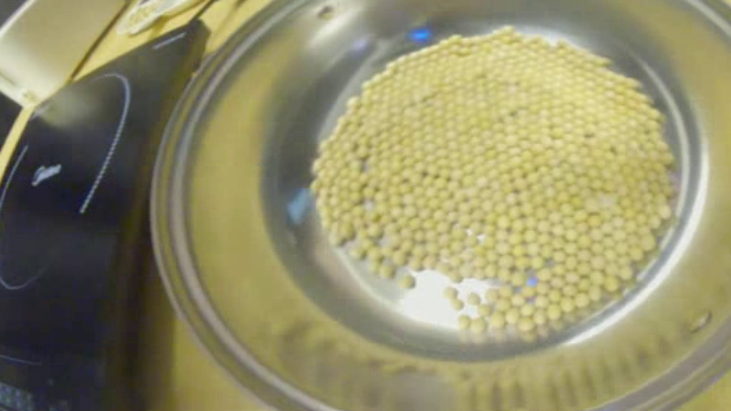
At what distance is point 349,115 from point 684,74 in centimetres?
19.3

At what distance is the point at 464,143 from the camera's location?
0.23 m

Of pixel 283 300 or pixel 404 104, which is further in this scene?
pixel 404 104

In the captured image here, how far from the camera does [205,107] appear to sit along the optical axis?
22.6 cm

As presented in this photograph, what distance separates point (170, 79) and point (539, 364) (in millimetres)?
308

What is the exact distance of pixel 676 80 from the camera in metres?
0.19

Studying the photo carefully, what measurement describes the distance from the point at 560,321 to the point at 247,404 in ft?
0.56

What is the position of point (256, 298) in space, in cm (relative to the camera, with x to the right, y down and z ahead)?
(-5.0, 4.5, 19.1)

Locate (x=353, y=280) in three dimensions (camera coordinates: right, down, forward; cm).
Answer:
(-0.6, 4.1, 21.6)

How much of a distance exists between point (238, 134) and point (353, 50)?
0.09 metres

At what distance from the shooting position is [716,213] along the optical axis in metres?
0.15

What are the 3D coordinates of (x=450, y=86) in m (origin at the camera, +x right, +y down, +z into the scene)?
(0.047, -0.082, 0.254)

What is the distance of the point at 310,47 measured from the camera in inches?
10.11

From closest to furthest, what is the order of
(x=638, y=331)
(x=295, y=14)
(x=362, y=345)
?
(x=638, y=331) → (x=362, y=345) → (x=295, y=14)

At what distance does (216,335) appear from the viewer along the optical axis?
16.3 cm

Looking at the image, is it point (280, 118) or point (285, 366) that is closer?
point (285, 366)

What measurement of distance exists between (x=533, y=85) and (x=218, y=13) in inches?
14.57

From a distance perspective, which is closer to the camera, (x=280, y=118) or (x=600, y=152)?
(x=600, y=152)

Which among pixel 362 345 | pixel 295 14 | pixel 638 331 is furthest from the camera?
pixel 295 14

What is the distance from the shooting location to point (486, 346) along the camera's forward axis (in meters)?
0.17

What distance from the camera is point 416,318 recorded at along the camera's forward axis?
0.20 metres

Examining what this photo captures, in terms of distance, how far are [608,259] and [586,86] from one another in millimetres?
119

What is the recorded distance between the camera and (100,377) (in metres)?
0.20
